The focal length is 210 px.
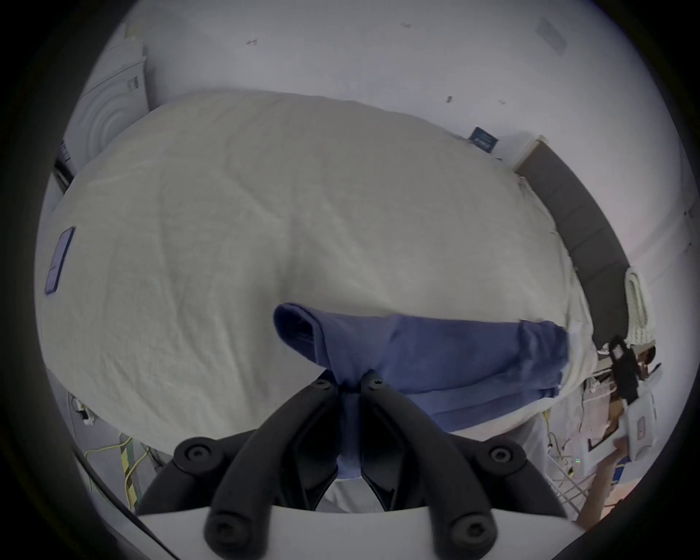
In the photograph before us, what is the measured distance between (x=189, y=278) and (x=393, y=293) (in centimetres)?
28.7

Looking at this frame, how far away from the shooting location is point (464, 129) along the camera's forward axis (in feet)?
2.677

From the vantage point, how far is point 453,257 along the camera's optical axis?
1.195 feet

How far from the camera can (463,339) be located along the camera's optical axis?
27.8 centimetres

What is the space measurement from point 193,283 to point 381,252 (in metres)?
0.277

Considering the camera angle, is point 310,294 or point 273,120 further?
point 273,120

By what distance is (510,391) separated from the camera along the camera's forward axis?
25.1cm

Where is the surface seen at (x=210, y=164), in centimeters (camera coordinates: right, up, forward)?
(-28.5, 23.7, 31.3)

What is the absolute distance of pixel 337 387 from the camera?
0.093 m

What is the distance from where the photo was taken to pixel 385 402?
74mm

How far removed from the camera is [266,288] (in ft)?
0.810

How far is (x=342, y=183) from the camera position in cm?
36.6

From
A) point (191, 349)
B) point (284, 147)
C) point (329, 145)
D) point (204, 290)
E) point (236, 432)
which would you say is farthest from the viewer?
point (329, 145)

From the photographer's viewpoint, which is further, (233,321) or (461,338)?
(461,338)

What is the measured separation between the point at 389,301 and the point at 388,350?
75 mm

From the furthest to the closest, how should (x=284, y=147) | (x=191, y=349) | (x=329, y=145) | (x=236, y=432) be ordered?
(x=329, y=145) > (x=284, y=147) > (x=191, y=349) > (x=236, y=432)

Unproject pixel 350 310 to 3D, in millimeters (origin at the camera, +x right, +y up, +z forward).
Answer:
(0, -38, 268)

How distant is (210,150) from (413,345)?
1.809 feet

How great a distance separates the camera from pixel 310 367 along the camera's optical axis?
0.728 ft

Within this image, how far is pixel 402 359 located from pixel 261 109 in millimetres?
789

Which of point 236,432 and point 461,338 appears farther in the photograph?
point 461,338

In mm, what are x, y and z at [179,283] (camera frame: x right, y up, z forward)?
(-228, -3, 214)

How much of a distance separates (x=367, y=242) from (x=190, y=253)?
10.55 inches
